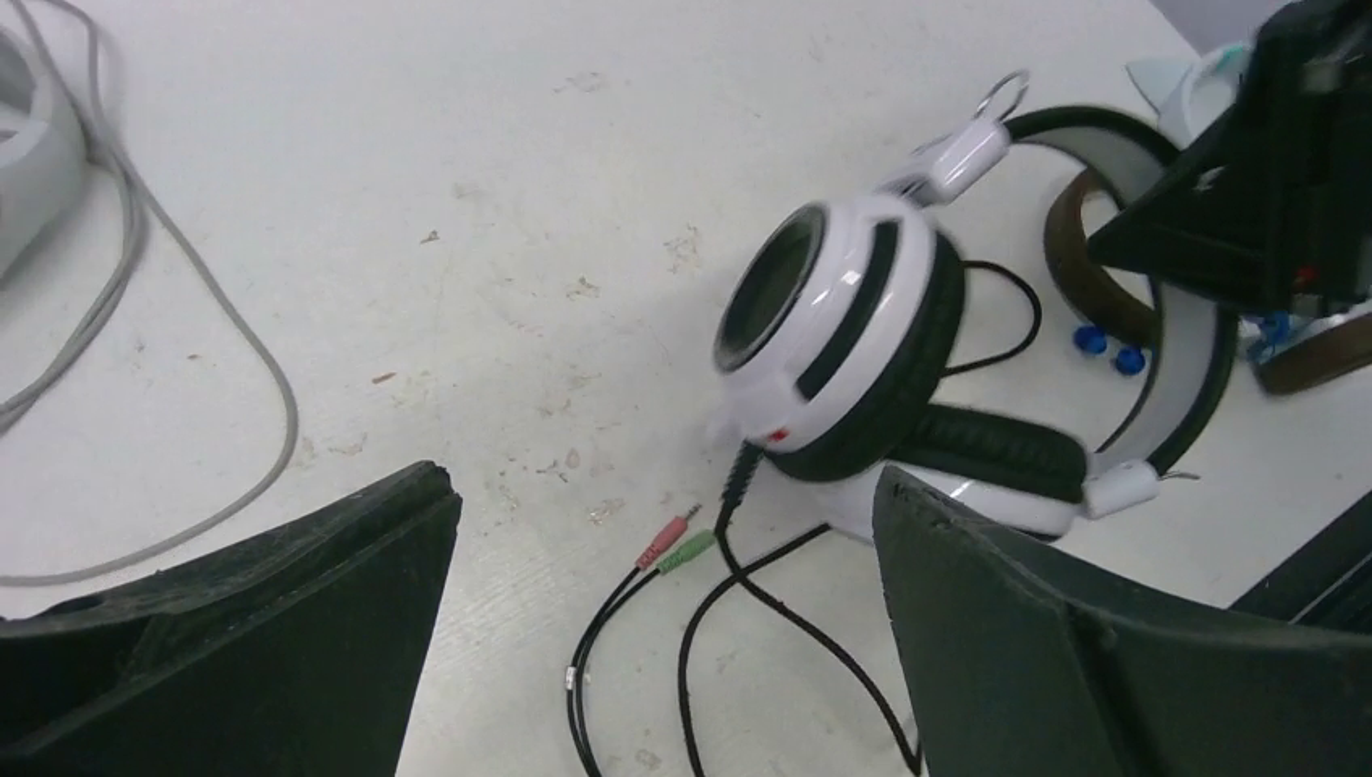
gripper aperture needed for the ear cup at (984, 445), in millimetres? roughly 23 millimetres
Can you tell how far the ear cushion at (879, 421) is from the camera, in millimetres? roughly 216 millimetres
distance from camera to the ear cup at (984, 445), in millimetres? roughly 232 millimetres
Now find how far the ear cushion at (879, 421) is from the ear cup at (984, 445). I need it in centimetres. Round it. roughly 4 centimetres
